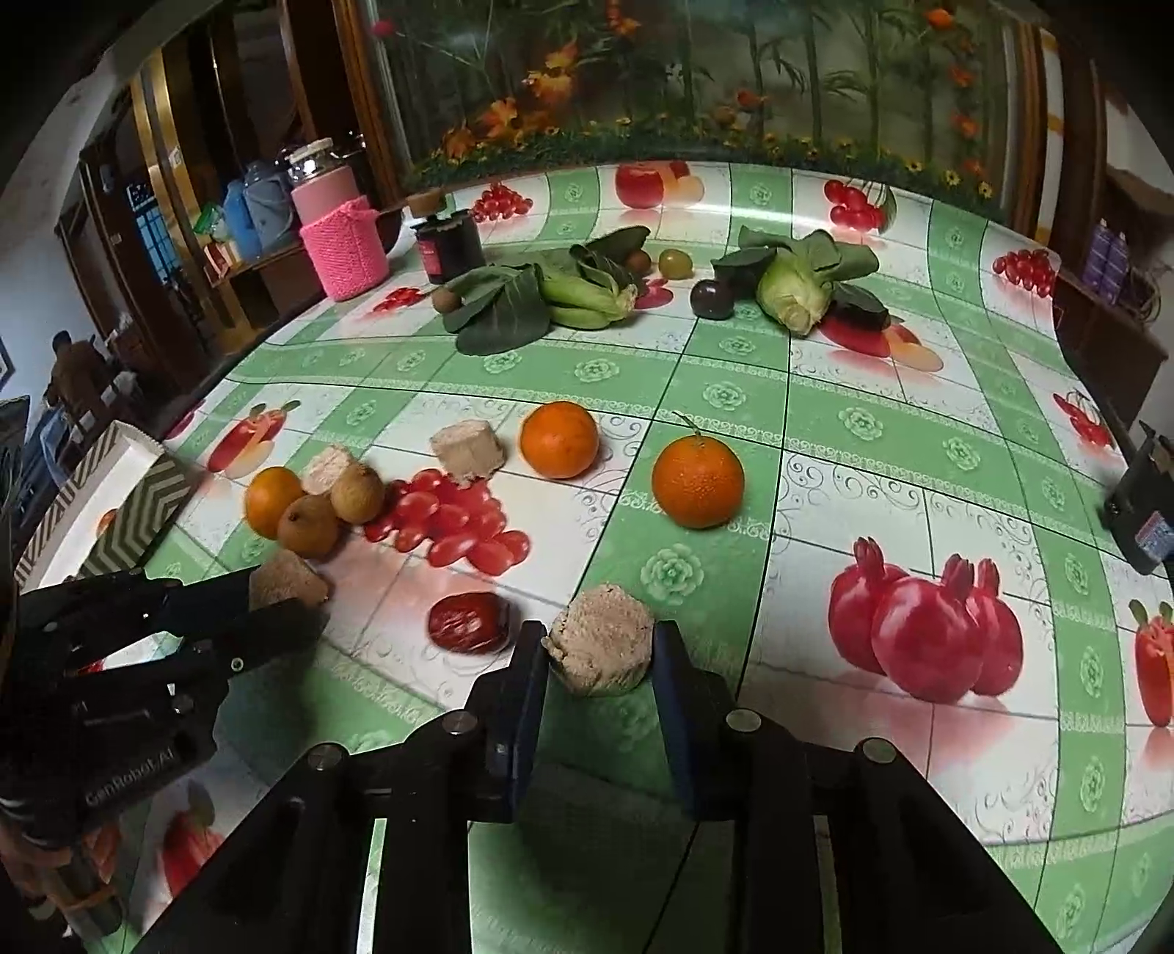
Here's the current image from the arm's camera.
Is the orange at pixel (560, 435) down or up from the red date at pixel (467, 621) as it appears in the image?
up

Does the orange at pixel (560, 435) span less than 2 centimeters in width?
no

